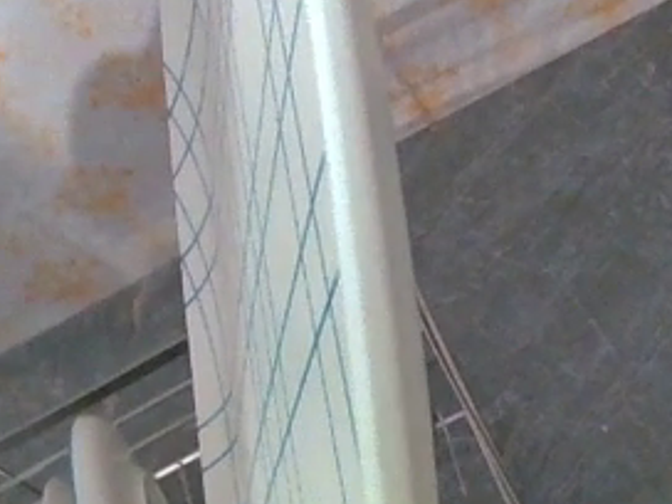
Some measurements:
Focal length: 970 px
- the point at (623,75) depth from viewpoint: 634 mm
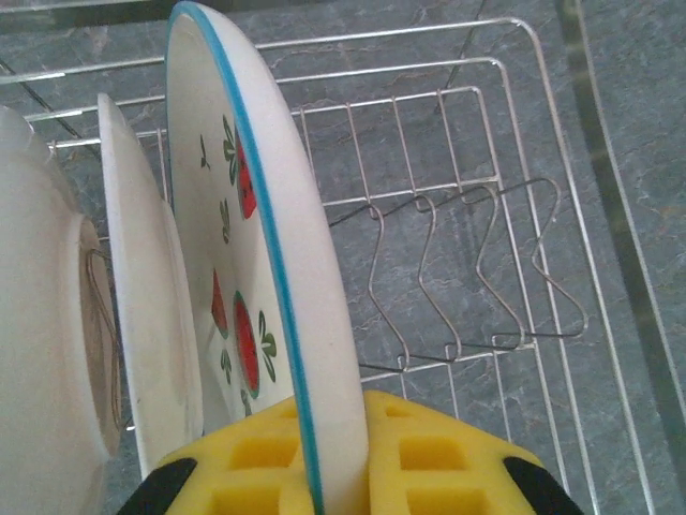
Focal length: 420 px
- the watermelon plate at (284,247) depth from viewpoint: 62 mm
